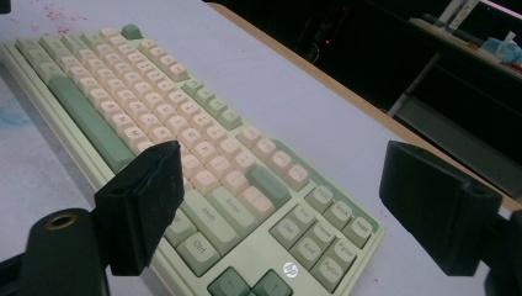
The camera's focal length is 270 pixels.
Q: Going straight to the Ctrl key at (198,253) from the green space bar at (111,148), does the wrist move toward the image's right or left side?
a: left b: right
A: b
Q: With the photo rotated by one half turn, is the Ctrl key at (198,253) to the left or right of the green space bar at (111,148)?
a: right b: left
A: b
